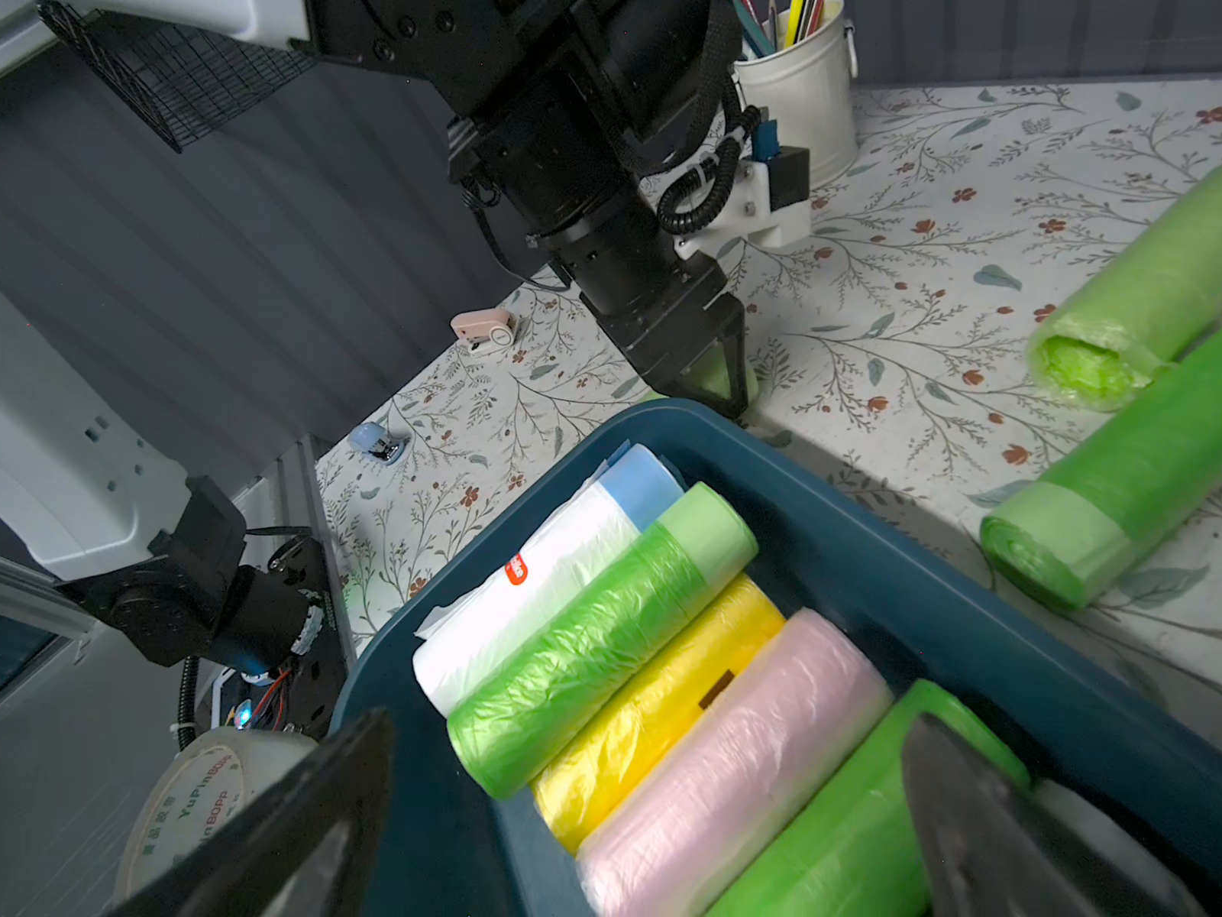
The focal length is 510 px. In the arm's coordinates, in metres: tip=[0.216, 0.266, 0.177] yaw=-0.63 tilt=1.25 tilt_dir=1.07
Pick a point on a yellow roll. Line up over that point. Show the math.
Yellow roll: pixel (655, 708)
Spot straight below the gripper: (786, 852)
Error right in the picture ≈ -0.047 m
Error up in the picture ≈ 0.049 m
Picture right, in the arm's axes = (cos(yaw), sin(yaw)) = (cos(-0.63), sin(-0.63)) = (0.808, -0.589)
Picture up, in the arm's axes = (-sin(yaw), cos(yaw)) = (0.589, 0.808)
Move = error right × picture right + error up × picture up = -0.047 × (0.808, -0.589) + 0.049 × (0.589, 0.808) = (-0.009, 0.067) m
New position = tip + move = (0.216, 0.266) + (-0.009, 0.067) = (0.207, 0.333) m
Distance to move = √((-0.009)² + 0.067²) = 0.068 m
Lined up to begin with (within 0.02 m)? 0.068 ≥ 0.02, so no
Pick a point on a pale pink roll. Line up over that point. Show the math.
Pale pink roll: pixel (793, 714)
Spot straight below the gripper: (786, 852)
Error right in the picture ≈ 0.011 m
Error up in the picture ≈ 0.037 m
Picture right, in the arm's axes = (cos(yaw), sin(yaw)) = (cos(-0.63), sin(-0.63)) = (0.808, -0.589)
Picture up, in the arm's axes = (-sin(yaw), cos(yaw)) = (0.589, 0.808)
Move = error right × picture right + error up × picture up = 0.011 × (0.808, -0.589) + 0.037 × (0.589, 0.808) = (0.031, 0.023) m
New position = tip + move = (0.216, 0.266) + (0.031, 0.023) = (0.247, 0.289) m
Distance to move = √(0.031² + 0.023²) = 0.039 m
Lined up to begin with (within 0.02 m)? 0.039 ≥ 0.02, so no
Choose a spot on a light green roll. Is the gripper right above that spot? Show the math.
Light green roll: pixel (1098, 351)
Spot straight below the gripper: (786, 852)
Error right in the picture ≈ 0.182 m
Error up in the picture ≈ 0.176 m
Picture right, in the arm's axes = (cos(yaw), sin(yaw)) = (cos(-0.63), sin(-0.63)) = (0.808, -0.589)
Picture up, in the arm's axes = (-sin(yaw), cos(yaw)) = (0.589, 0.808)
Move = error right × picture right + error up × picture up = 0.182 × (0.808, -0.589) + 0.176 × (0.589, 0.808) = (0.251, 0.035) m
New position = tip + move = (0.216, 0.266) + (0.251, 0.035) = (0.467, 0.301) m
Distance to move = √(0.251² + 0.035²) = 0.253 m
Lined up (within 0.02 m)? 0.253 ≥ 0.02, so no
